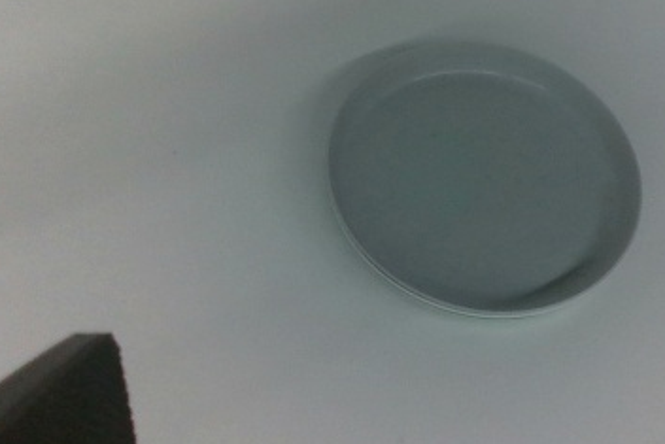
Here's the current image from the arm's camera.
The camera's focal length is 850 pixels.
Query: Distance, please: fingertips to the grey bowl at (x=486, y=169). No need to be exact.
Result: 41 centimetres.
